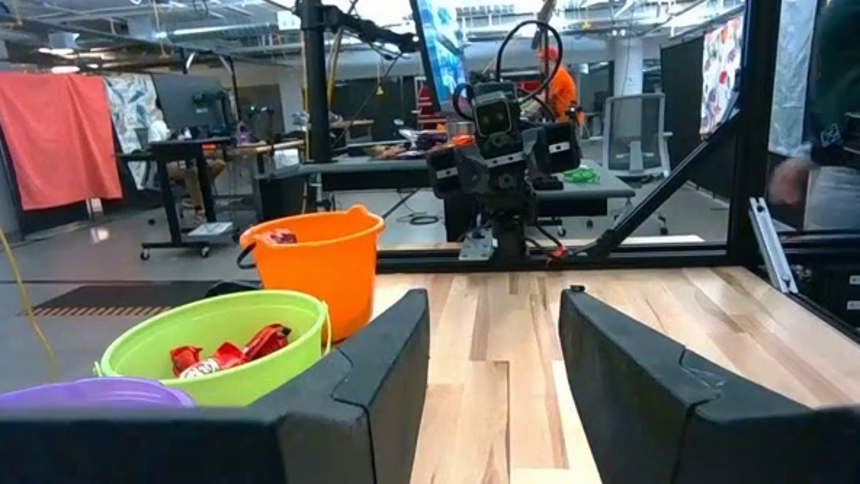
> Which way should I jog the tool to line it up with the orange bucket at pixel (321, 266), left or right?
Left.
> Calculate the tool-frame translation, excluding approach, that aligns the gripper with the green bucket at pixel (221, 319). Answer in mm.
Left 210 mm, down 156 mm.
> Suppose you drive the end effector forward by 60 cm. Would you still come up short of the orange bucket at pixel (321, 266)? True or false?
False.
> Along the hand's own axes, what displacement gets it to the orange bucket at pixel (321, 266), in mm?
Left 152 mm, down 156 mm, forward 361 mm.
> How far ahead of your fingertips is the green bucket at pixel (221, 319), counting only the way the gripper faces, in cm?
25.4 cm.
